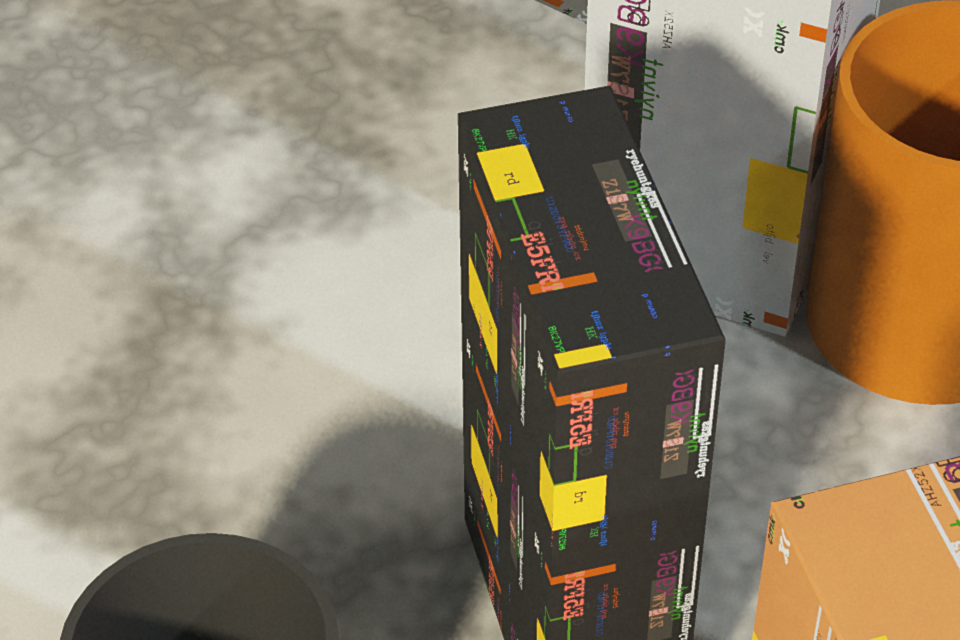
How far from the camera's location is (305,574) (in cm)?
57.8

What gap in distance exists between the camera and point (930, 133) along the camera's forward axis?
28.99 inches

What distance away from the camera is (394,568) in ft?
2.238

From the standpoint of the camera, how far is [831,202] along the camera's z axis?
0.700 metres

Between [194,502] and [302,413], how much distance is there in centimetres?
4.7

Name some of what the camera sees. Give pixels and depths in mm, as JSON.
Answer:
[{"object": "box", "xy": [581, 376], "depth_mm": 517}]

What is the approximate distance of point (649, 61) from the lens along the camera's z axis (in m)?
0.684

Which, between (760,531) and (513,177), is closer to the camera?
(513,177)

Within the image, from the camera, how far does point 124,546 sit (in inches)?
27.10

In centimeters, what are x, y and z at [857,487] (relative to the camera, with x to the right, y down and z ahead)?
(8.5, 3.8, 51.8)

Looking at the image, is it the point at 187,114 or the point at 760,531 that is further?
the point at 187,114

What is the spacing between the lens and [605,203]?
0.549 m

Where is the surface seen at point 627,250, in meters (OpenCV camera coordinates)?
(0.035, -0.016, 0.539)

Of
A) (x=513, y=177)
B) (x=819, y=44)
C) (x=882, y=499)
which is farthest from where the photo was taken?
(x=819, y=44)

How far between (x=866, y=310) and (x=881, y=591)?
219 mm

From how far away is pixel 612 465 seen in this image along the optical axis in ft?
1.783

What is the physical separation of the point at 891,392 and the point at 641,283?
0.708 feet

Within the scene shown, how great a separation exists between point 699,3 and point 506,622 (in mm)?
185
